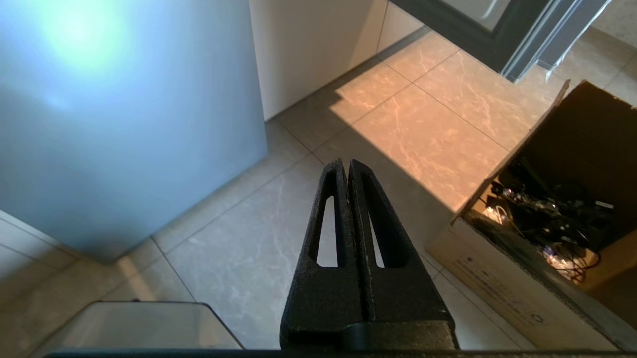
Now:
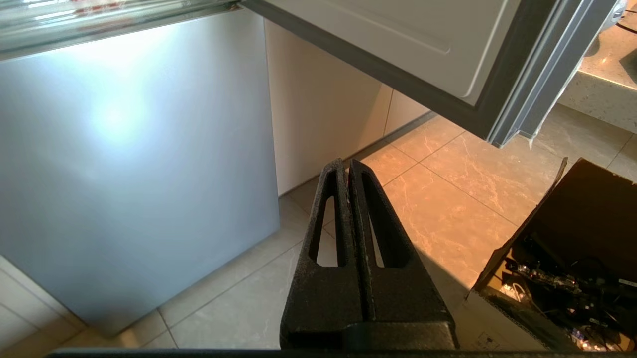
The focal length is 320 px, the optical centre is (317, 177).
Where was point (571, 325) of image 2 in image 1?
[544, 243]
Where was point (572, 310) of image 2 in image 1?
[548, 230]
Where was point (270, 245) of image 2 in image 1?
[259, 172]
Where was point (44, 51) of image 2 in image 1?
out of view
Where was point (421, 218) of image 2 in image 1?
[411, 142]
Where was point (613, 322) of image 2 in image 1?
[583, 240]
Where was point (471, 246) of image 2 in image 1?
[459, 170]
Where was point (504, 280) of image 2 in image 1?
[488, 203]
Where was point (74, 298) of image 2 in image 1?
[64, 231]
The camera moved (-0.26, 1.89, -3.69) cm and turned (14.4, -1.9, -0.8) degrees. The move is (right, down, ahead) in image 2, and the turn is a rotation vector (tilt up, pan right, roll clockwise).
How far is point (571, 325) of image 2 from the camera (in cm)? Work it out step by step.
Same point in image 1: (544, 243)
Lens distortion: too large to triangulate
Estimated depth ≈ 92.8 cm
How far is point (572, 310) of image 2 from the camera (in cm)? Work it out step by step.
Same point in image 1: (548, 230)
Lens distortion: too large to triangulate
Estimated depth ≈ 92.5 cm
